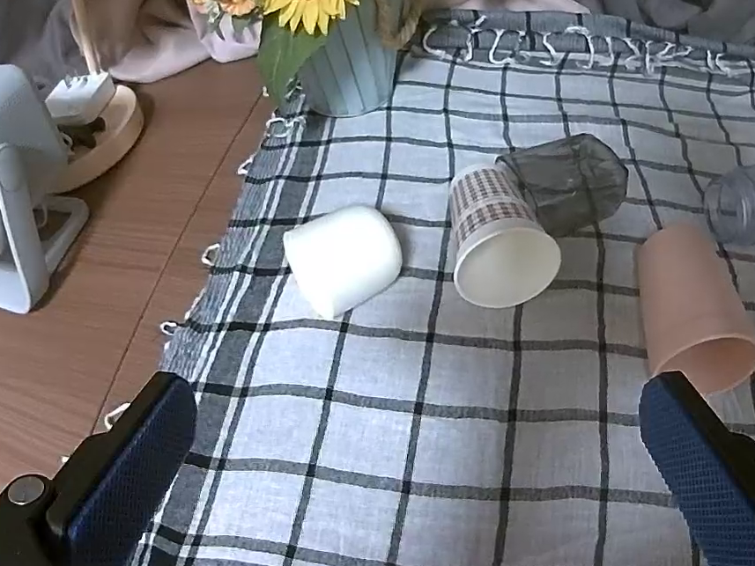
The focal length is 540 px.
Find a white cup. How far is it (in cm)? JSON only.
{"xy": [344, 259], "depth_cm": 36.1}
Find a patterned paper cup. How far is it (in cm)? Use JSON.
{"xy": [499, 236], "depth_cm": 35.0}
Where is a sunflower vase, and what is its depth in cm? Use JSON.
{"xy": [348, 55], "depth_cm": 50.1}
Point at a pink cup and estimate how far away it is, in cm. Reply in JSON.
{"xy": [692, 316], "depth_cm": 29.6}
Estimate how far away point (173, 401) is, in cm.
9.4
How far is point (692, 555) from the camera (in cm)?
25.0
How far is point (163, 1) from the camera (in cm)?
67.0
